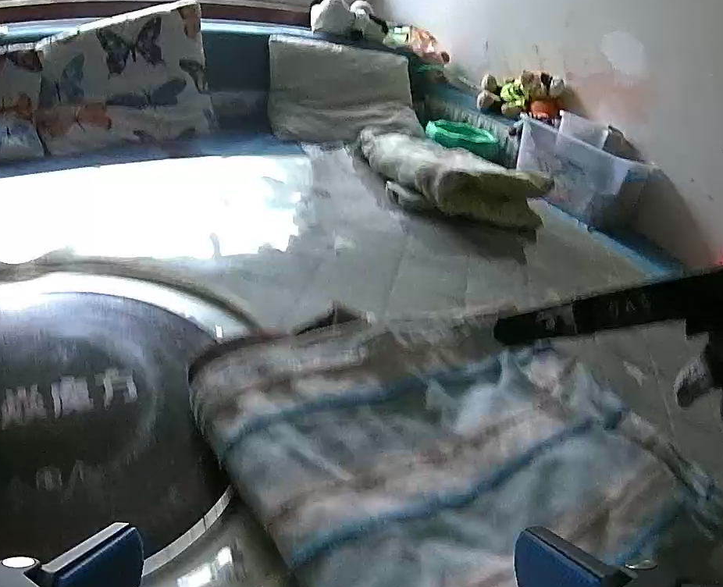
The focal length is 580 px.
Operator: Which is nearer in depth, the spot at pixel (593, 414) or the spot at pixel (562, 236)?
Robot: spot at pixel (593, 414)
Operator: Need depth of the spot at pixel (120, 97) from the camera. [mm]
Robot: 1651
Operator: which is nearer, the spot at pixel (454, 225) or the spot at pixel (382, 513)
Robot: spot at pixel (382, 513)
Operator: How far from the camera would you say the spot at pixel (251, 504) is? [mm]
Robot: 217
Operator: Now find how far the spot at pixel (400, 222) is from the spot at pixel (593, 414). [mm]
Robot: 286
